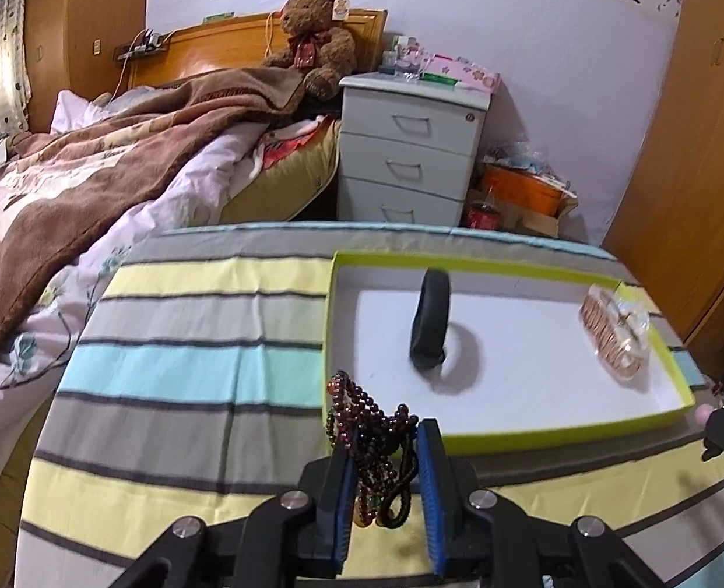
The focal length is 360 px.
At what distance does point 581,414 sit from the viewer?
20.6cm

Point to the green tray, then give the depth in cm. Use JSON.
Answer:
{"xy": [537, 440], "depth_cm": 17.3}

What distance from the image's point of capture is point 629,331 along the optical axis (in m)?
0.23

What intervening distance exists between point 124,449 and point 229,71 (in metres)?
1.11

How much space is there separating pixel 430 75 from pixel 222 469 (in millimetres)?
1198

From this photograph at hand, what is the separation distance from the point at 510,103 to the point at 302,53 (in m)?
0.76

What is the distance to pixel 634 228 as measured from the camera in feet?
3.17

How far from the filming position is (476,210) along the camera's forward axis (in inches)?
42.65

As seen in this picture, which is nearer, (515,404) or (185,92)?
(515,404)

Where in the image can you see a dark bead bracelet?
[372, 432]

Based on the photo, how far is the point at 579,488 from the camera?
0.545ft

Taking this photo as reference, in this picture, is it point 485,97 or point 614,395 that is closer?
point 614,395

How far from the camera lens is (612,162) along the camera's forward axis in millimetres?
1088

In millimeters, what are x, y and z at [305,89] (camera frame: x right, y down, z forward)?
(-178, -627, 957)

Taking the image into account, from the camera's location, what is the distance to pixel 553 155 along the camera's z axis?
1183 mm

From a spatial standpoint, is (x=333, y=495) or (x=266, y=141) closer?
(x=333, y=495)

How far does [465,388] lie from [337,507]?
6.59 inches

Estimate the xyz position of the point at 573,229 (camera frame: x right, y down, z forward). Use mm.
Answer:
(886, -297, 1315)

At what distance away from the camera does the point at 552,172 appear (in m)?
1.22
